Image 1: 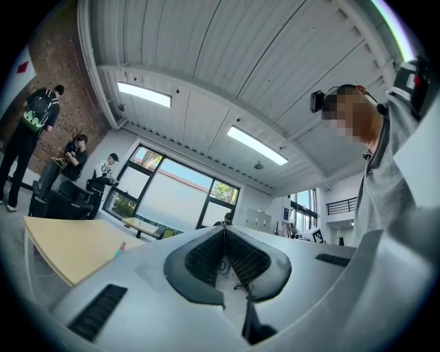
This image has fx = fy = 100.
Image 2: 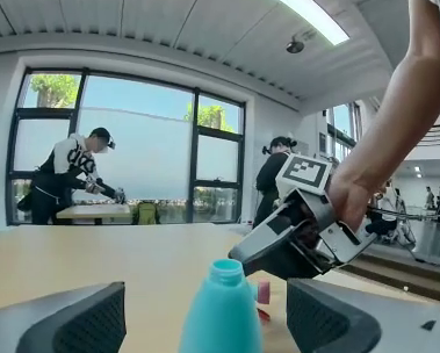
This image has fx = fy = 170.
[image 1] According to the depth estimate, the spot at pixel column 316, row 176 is 2.09 meters from the camera.
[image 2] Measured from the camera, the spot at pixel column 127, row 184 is 2.18 meters away.
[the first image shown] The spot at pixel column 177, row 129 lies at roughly 2.29 meters from the camera.
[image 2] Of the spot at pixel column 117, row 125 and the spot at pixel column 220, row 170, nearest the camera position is the spot at pixel column 117, row 125.
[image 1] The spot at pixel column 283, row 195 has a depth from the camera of 3.09 meters.
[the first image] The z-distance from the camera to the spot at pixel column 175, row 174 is 2.98 meters.
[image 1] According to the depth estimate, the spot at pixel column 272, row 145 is 1.94 meters from the camera.
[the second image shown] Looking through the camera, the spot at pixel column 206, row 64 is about 2.22 meters away.
